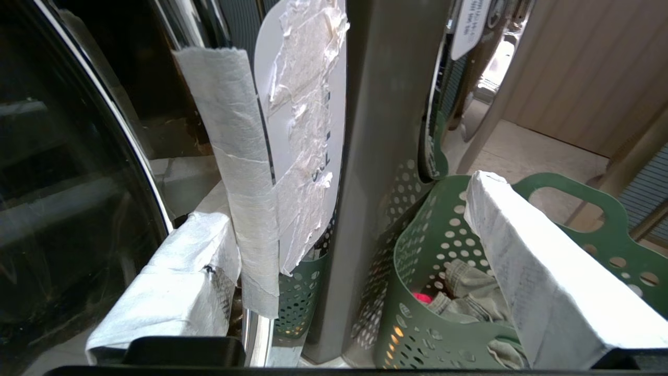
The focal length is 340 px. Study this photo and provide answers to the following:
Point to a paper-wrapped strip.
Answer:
(245, 177)

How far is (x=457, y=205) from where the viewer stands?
0.515 meters

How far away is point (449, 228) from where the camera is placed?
522mm

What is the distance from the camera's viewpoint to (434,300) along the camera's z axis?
571 mm

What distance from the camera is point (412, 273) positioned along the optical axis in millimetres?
570

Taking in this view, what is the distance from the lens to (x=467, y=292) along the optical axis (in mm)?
545

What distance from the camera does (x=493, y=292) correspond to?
0.531 meters
